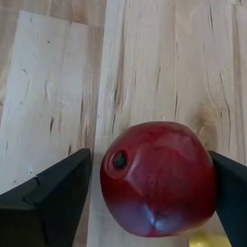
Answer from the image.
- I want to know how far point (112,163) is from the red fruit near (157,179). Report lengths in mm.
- Roughly 18 millimeters
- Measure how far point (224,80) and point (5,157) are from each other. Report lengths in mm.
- Roughly 135 millimeters
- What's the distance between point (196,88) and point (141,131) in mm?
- Roughly 67 millimeters
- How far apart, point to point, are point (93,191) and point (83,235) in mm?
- Roughly 21 millimeters
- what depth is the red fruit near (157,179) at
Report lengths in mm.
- Roughly 79 millimeters
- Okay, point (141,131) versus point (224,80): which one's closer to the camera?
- Point (141,131)
